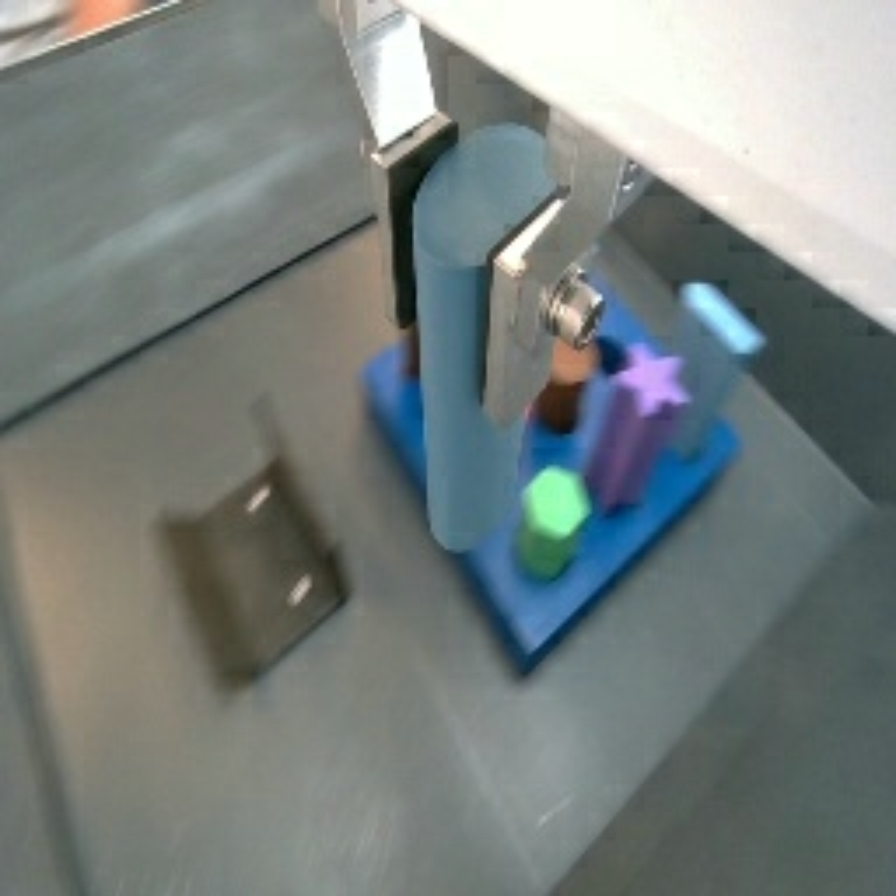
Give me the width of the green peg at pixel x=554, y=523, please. 1.5 inches.
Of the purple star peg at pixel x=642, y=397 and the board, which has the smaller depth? The purple star peg.
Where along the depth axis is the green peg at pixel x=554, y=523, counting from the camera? 14.0 inches.
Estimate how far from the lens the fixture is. 17.4 inches.
